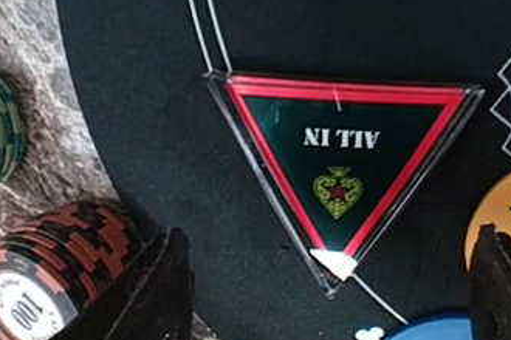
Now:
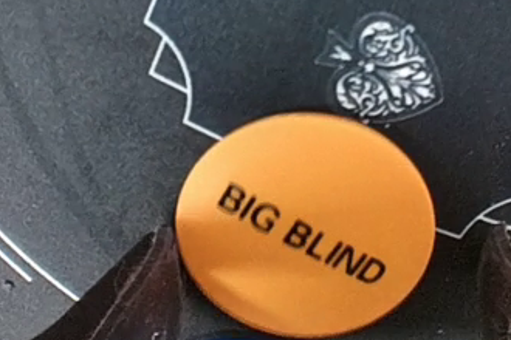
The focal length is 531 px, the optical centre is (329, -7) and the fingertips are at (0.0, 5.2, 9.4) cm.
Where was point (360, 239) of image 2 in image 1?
out of view
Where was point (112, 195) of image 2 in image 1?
[438, 183]
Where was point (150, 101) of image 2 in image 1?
[484, 128]
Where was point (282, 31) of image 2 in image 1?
out of view
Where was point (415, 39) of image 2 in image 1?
out of view
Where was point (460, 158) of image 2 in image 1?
out of view
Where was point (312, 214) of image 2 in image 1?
out of view
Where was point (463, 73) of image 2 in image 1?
out of view
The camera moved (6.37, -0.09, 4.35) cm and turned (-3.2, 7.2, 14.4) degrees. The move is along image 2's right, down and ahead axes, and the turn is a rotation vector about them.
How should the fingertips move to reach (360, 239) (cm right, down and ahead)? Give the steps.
Same point in image 1: out of view, so can't triangulate
Depth ≈ 9.1 cm
Right of the camera ≈ 0.6 cm
Down from the camera ≈ 4.6 cm
Offset = (right, down, depth) − fingertips = (0.6, 4.6, 9.1) − (0.0, 5.2, 9.4) = (0.6, -0.6, -0.3) cm
Between the fingers? yes
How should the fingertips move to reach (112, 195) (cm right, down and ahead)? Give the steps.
Same point in image 1: (438, 183)
Lens distortion: too large to triangulate
Depth ≈ 9.6 cm
Right of the camera ≈ -4.4 cm
Down from the camera ≈ 4.1 cm
Offset = (right, down, depth) − fingertips = (-4.4, 4.1, 9.6) − (0.0, 5.2, 9.4) = (-4.4, -1.1, 0.2) cm
Between the fingers? maybe
